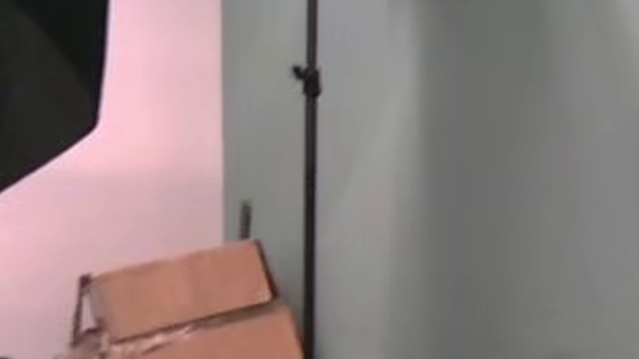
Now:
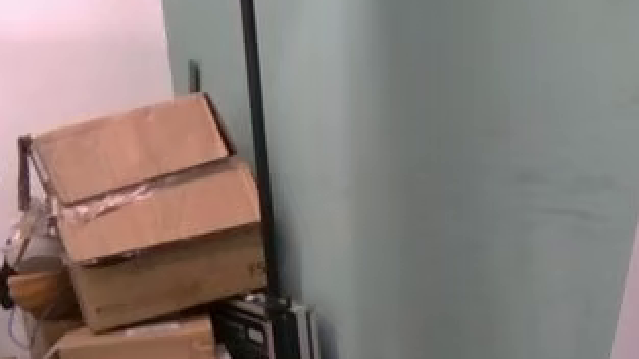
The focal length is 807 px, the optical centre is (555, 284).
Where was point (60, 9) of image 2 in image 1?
[129, 149]
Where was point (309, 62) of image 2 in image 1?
[357, 220]
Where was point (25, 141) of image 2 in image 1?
[85, 279]
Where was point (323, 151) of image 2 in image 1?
[363, 304]
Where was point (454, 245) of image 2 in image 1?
out of view
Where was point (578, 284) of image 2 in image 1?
out of view
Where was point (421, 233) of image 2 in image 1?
out of view
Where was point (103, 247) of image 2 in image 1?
out of view
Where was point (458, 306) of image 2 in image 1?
out of view
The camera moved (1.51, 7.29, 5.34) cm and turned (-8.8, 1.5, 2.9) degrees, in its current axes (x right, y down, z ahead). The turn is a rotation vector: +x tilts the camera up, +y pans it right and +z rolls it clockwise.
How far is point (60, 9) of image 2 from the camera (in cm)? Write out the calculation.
Same point in image 1: (129, 149)
Lens distortion: too large to triangulate
Estimated depth ≈ 223.1 cm
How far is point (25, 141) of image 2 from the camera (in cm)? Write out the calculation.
Same point in image 1: (85, 279)
Lens distortion: too large to triangulate
Estimated depth ≈ 158.4 cm
